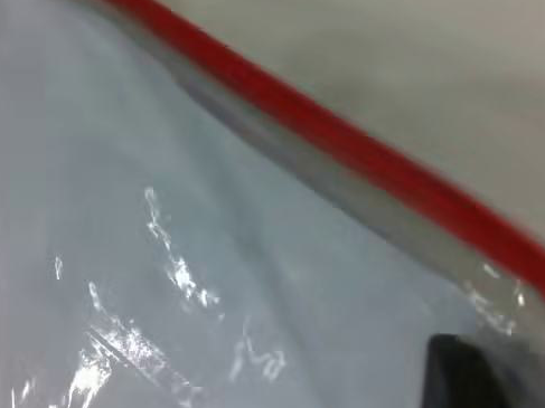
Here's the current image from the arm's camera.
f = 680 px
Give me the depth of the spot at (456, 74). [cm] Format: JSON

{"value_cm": 23.4}

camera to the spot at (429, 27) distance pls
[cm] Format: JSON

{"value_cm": 24.3}

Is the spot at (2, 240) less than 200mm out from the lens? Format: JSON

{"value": false}

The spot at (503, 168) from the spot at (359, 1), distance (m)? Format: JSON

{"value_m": 0.087}

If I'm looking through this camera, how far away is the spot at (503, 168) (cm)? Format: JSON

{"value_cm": 21.7}

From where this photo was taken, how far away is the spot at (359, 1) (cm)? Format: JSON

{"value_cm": 25.9}

